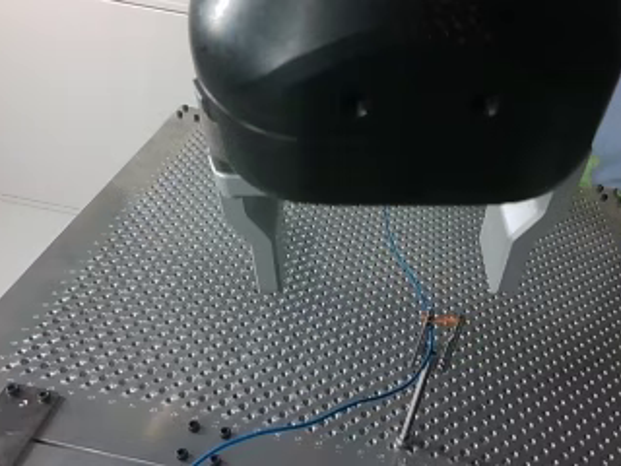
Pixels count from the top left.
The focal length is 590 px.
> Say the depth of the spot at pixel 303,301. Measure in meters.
Roughly 0.711 m
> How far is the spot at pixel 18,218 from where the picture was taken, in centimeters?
Roughly 193.1 cm
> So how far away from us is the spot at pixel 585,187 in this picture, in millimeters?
Roughly 1046 mm
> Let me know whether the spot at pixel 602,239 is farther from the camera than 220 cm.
Nope
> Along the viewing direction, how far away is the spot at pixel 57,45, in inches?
Roughly 63.7 in
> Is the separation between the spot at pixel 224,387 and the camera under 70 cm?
Yep
